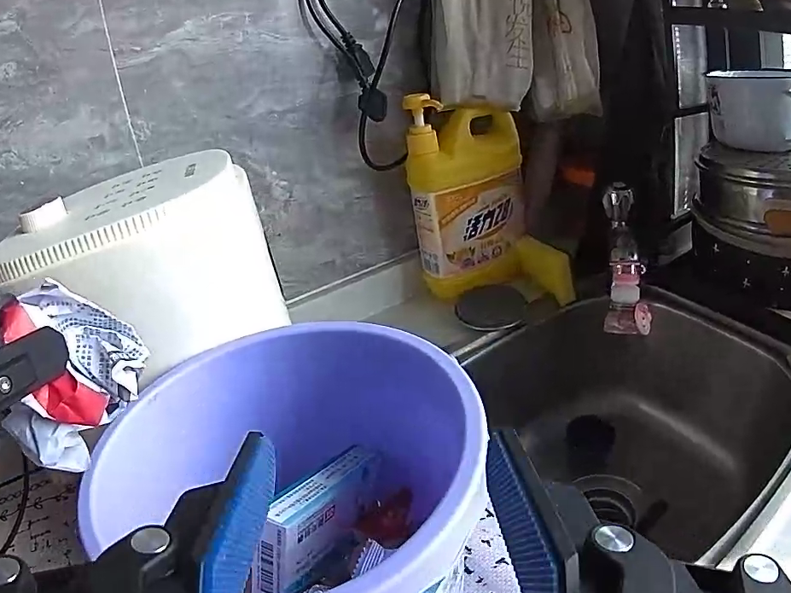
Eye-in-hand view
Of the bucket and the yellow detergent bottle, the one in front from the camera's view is the bucket.
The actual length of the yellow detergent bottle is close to twenty-one centimetres.
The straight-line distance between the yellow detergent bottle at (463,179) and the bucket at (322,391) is thirty-three centimetres.
